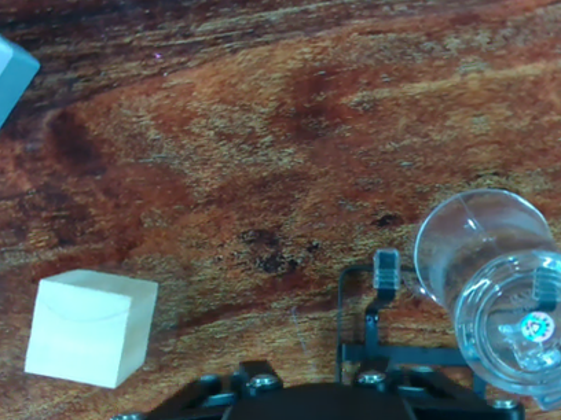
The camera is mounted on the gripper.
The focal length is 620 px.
The surface at x=11, y=150 lies at roughly 461 mm from the camera.
The distance between the lens and the surface at x=6, y=147 is 461 mm.
In camera coordinates, the surface at x=369, y=7 has a depth of 435 mm.
The real-world distance between the surface at x=369, y=7 and the surface at x=6, y=147 is approximately 278 mm.
From where the picture was taken, the surface at x=43, y=249 is about 461 mm away.
The surface at x=395, y=18 sits 434 mm from the camera.
The estimated distance from the surface at x=91, y=39 to the surface at x=43, y=249 is 154 mm.
